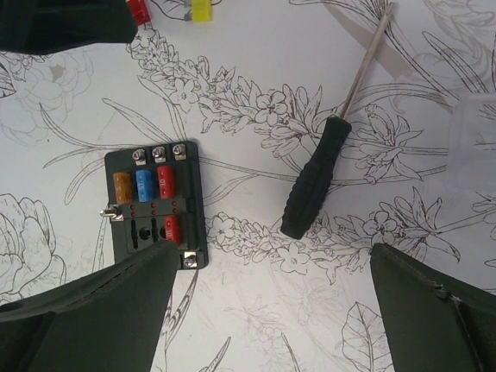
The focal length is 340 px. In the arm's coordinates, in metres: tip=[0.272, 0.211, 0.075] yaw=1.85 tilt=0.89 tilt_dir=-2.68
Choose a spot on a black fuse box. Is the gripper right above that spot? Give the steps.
Black fuse box: pixel (153, 181)
Spot straight below the gripper: (288, 239)
Offset right in the image ≈ -0.084 m
Offset up in the image ≈ 0.034 m
Image right, in the arm's axes = (cos(yaw), sin(yaw)) = (cos(1.85), sin(1.85)) = (-0.276, 0.961)
Image up, in the arm's axes = (-sin(yaw), cos(yaw)) = (-0.961, -0.276)
Move = offset right × image right + offset up × image up = -0.084 × (-0.276, 0.961) + 0.034 × (-0.961, -0.276) = (-0.009, -0.090) m
Target = tip + move = (0.272, 0.211) + (-0.009, -0.090) = (0.263, 0.121) m
Distance to move = √((-0.009)² + (-0.090)²) = 0.090 m
Lined up (within 0.02 m)? 0.090 ≥ 0.02, so no
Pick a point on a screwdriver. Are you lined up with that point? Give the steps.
Screwdriver: pixel (307, 196)
Spot straight below the gripper: (288, 239)
Offset right in the image ≈ 0.011 m
Offset up in the image ≈ 0.025 m
Image right, in the arm's axes = (cos(yaw), sin(yaw)) = (cos(1.85), sin(1.85)) = (-0.276, 0.961)
Image up, in the arm's axes = (-sin(yaw), cos(yaw)) = (-0.961, -0.276)
Move = offset right × image right + offset up × image up = 0.011 × (-0.276, 0.961) + 0.025 × (-0.961, -0.276) = (-0.027, 0.004) m
Target = tip + move = (0.272, 0.211) + (-0.027, 0.004) = (0.245, 0.215) m
Distance to move = √((-0.027)² + 0.004²) = 0.027 m
Lined up (within 0.02 m)? 0.027 ≥ 0.02, so no
